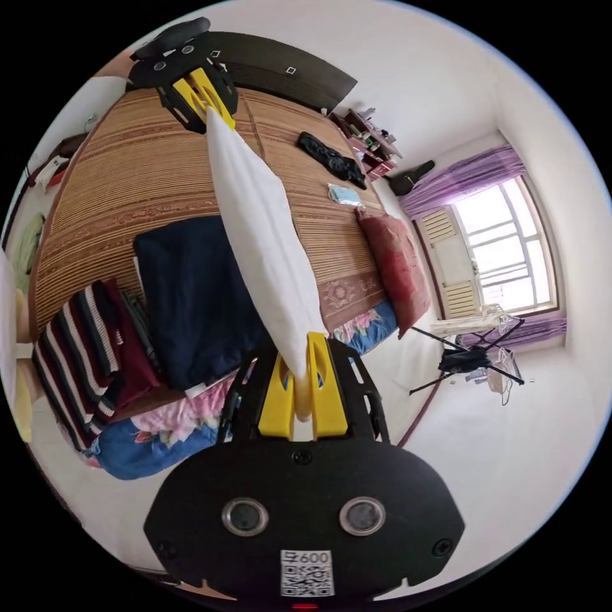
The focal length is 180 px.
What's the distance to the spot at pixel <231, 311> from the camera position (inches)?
15.0 in
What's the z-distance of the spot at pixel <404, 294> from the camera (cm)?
83.8 cm
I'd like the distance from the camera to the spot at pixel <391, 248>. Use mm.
813 mm
